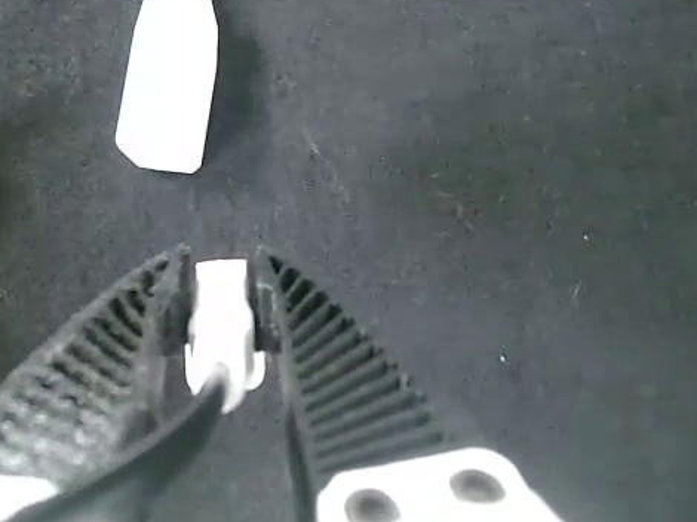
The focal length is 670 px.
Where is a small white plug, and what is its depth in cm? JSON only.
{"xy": [220, 341], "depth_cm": 11.6}
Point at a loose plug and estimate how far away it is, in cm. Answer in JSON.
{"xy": [169, 91], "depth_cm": 19.3}
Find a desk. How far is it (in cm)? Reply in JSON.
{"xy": [510, 60], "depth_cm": 19.8}
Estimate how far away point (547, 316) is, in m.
0.189
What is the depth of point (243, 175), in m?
0.205
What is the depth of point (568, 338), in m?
0.188
